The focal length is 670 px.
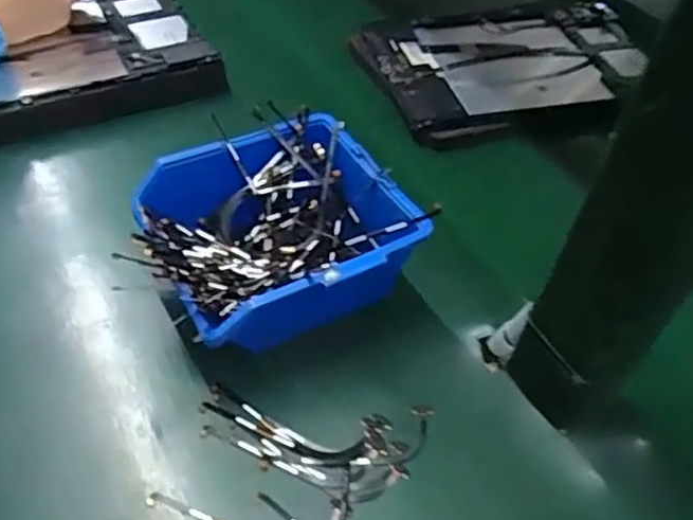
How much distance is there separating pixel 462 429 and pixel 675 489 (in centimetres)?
10.1

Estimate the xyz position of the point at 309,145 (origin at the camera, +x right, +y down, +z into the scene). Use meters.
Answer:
(-0.022, -0.067, 0.392)

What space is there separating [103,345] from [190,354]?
0.047 metres

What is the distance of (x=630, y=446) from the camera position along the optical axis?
323 millimetres

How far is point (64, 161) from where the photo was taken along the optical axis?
17.70 inches

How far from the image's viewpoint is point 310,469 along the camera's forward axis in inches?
12.20

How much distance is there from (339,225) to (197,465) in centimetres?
14.8

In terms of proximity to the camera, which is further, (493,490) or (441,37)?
(441,37)

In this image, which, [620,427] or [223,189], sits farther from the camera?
[223,189]

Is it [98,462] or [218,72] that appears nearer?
[98,462]

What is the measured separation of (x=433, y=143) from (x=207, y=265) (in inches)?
8.81

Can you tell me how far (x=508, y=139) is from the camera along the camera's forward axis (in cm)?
49.8

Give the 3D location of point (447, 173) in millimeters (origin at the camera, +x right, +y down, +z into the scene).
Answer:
(72, -62, 483)

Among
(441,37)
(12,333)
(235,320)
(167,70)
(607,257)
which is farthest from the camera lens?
(441,37)

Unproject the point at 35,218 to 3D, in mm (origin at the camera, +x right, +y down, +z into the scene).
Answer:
(-192, -25, 413)

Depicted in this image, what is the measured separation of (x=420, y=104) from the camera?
501 mm

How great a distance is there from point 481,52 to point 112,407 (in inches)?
15.86

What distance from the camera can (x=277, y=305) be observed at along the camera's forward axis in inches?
12.06

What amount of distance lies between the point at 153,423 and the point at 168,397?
14 millimetres

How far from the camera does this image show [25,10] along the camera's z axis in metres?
0.470

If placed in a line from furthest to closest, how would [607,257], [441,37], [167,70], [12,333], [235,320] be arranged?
[441,37] > [167,70] > [12,333] > [235,320] > [607,257]

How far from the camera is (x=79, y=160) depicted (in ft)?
1.488

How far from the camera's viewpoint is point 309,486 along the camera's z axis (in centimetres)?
30.5
